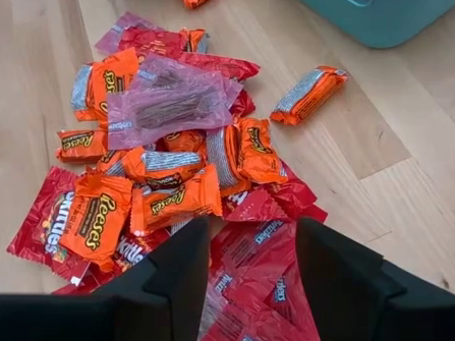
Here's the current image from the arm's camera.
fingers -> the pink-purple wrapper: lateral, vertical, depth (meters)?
left: 0.062; up: 0.008; forward: 0.207

